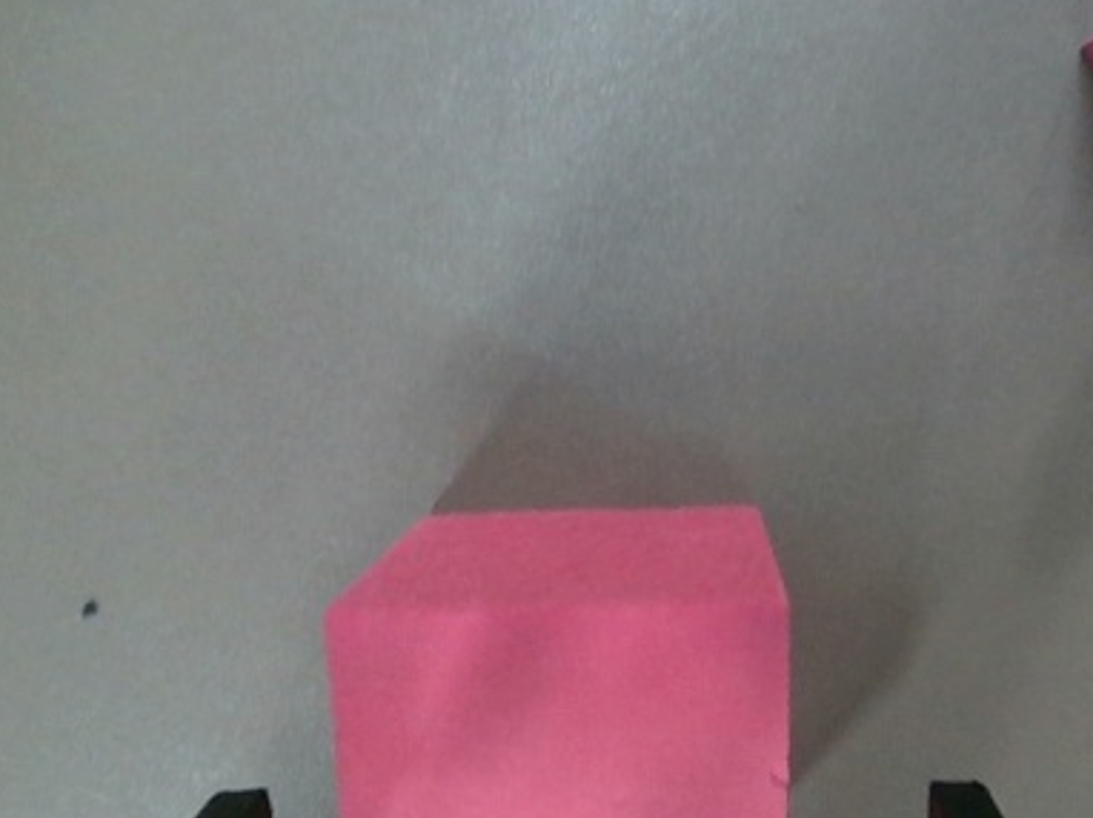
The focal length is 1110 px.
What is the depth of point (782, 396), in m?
0.195
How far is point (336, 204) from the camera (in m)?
0.191
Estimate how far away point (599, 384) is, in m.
0.195
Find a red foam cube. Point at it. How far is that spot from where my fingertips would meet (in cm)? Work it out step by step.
Where the fingertips would meet: at (603, 805), depth ≈ 16.4 cm
Red foam cube: at (562, 770), depth ≈ 14.0 cm
Forward = object depth − fingertip depth = 14.0 − 16.4 = -2.4 cm
Right of the fingertips ≈ -0.4 cm
Down from the fingertips ≈ -1.3 cm
Total distance = √(forward² + right² + down²) = √((-2.4)² + (-0.4)² + (-1.3)²) = 2.8 cm
